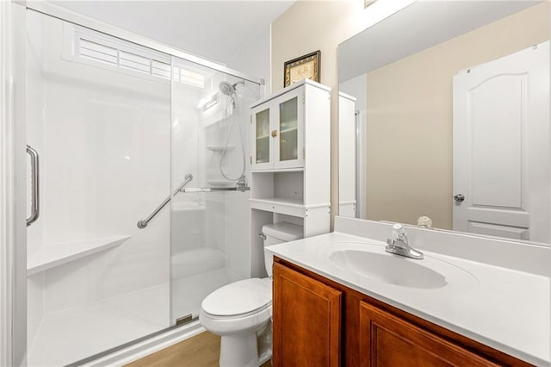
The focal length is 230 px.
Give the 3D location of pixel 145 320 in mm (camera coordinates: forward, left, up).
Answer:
(1755, 1008, -1054)

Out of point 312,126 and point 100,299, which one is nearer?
point 312,126

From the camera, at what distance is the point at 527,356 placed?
17.0 inches

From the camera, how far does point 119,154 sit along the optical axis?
7.08ft

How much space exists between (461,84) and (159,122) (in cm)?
241

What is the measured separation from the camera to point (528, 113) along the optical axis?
31.9 inches

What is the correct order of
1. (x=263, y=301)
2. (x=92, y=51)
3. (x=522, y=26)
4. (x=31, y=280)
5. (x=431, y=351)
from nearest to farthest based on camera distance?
(x=431, y=351) → (x=522, y=26) → (x=263, y=301) → (x=31, y=280) → (x=92, y=51)

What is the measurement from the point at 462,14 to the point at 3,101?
5.36 ft

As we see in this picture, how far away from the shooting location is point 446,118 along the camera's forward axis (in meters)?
1.00

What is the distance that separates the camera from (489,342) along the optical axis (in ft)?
1.54

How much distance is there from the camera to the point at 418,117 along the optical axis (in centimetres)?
109

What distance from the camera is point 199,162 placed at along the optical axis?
6.34ft

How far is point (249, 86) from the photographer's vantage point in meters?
1.98

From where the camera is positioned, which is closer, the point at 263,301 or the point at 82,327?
the point at 263,301

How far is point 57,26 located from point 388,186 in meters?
2.74

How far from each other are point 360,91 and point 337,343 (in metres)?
1.23

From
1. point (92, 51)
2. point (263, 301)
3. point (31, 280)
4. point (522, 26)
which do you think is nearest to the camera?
point (522, 26)

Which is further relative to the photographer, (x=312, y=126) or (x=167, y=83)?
(x=167, y=83)

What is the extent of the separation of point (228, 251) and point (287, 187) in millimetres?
898

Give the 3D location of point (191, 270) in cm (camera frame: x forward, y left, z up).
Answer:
(191, 71, -74)

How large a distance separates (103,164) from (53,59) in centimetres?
90

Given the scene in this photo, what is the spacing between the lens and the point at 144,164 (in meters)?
2.27

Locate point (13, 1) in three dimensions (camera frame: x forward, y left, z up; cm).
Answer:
(65, 76, 52)
